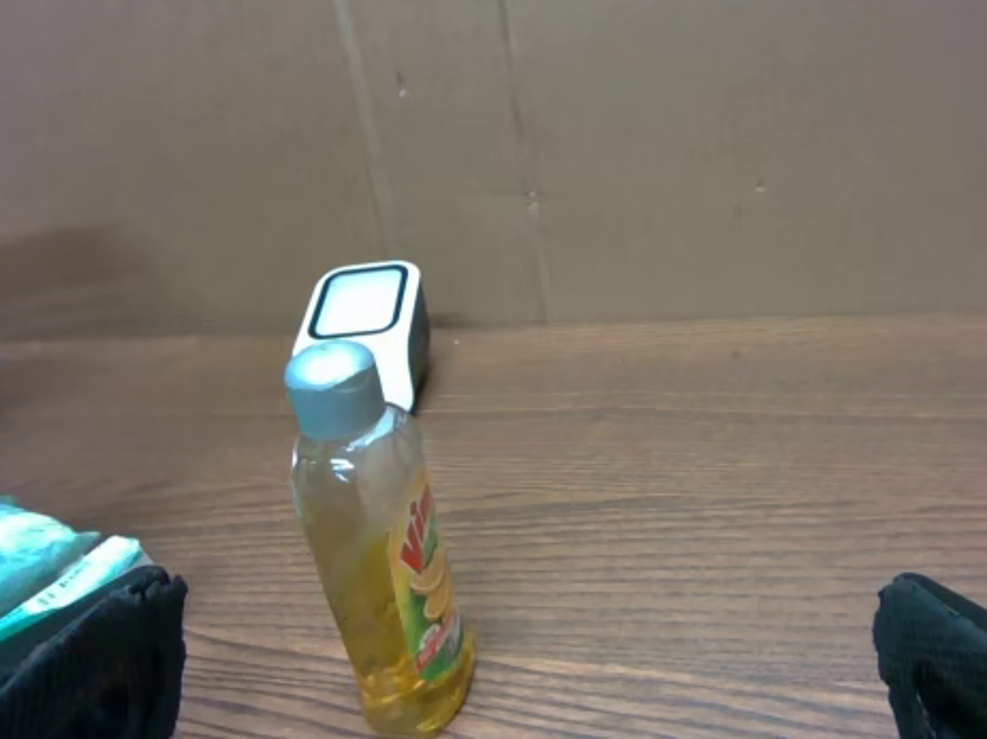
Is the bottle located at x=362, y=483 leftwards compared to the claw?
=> yes
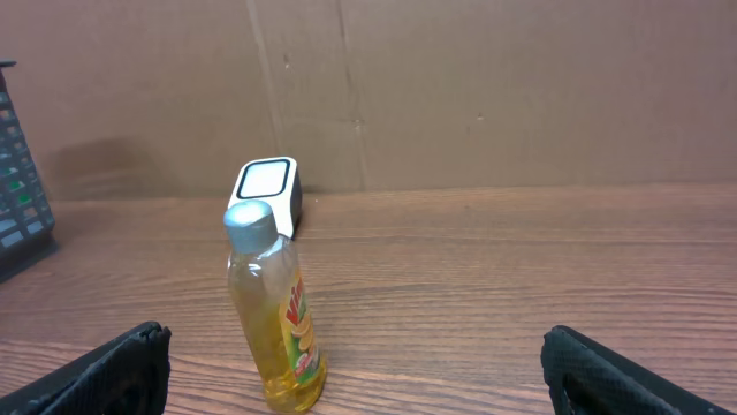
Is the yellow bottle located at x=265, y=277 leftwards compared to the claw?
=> yes
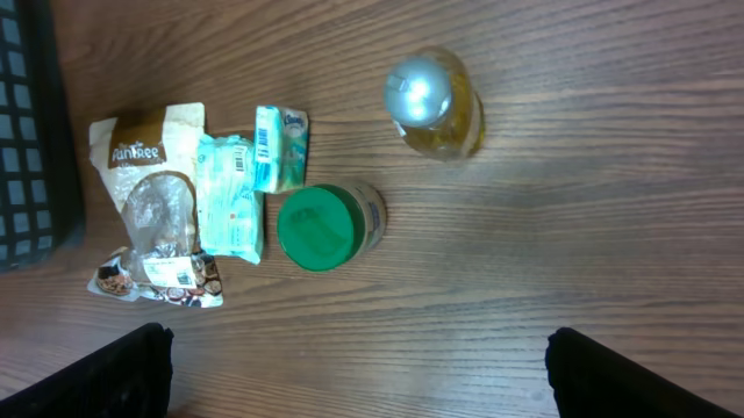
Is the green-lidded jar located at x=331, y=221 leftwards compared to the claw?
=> yes
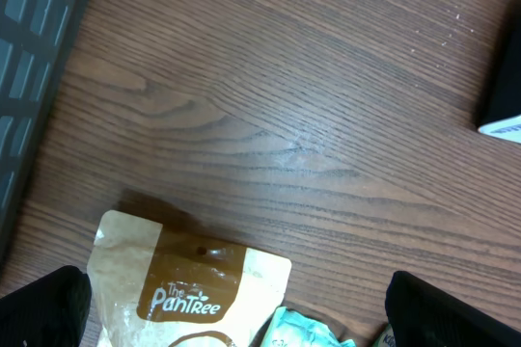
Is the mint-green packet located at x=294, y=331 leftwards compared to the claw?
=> no
